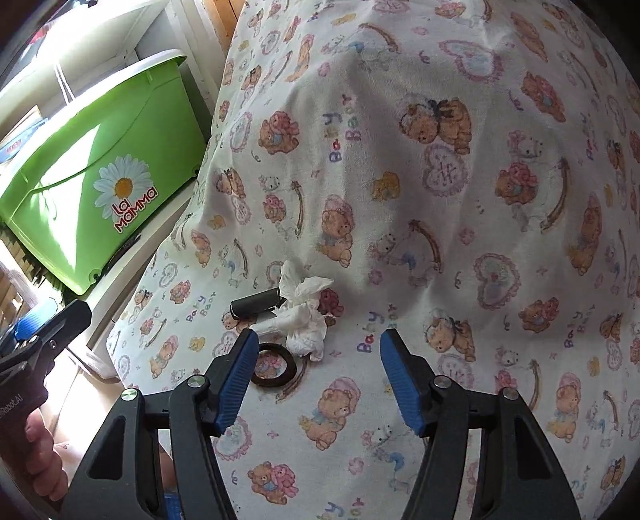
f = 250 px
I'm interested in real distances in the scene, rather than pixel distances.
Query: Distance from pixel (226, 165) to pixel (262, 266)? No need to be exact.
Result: Just about 0.09 m.
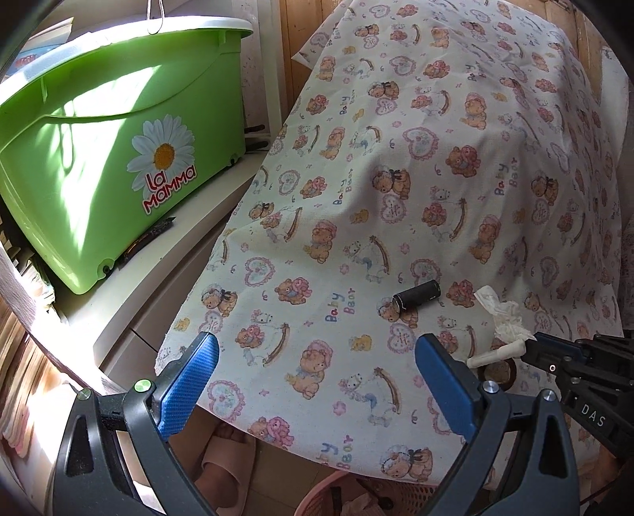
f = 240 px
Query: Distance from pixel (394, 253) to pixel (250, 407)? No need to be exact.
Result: Just about 0.19 m.
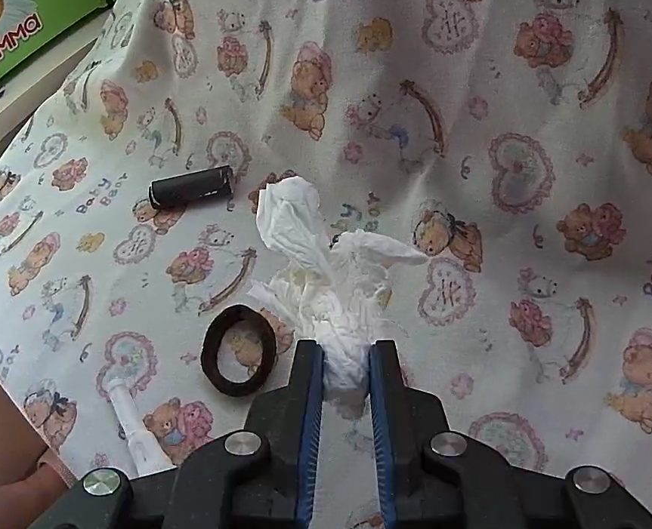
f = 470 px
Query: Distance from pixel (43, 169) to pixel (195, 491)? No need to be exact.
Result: Just about 0.32 m.
